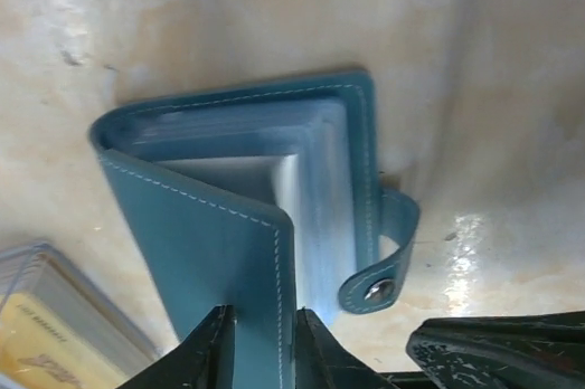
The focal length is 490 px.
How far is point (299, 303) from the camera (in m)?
0.160
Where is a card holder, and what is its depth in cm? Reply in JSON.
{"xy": [261, 210], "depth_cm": 11.4}
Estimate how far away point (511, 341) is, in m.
0.134
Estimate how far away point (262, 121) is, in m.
0.134
